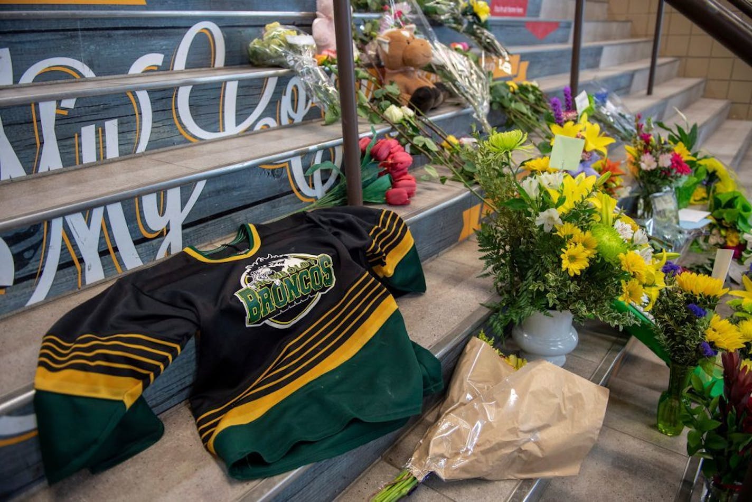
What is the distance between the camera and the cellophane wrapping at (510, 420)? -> 168.8 centimetres
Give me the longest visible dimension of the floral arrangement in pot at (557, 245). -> 54.6 centimetres
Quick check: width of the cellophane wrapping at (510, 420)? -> 29.5 centimetres
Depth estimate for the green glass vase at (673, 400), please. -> 194.4 centimetres
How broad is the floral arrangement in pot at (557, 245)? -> 38.3 centimetres
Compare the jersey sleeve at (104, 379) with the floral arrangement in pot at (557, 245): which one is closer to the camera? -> the jersey sleeve
